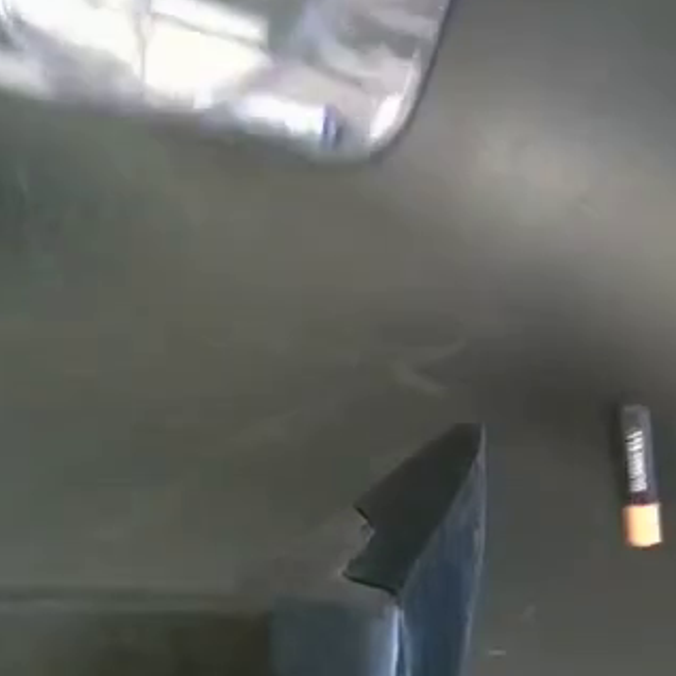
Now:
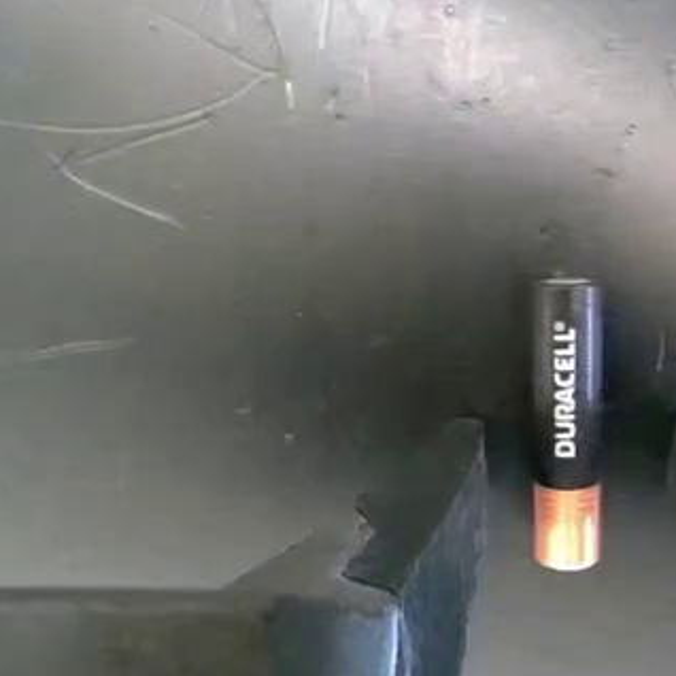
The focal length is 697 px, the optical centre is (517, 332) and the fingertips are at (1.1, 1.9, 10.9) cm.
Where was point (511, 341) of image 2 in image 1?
[609, 440]
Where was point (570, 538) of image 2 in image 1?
[644, 525]
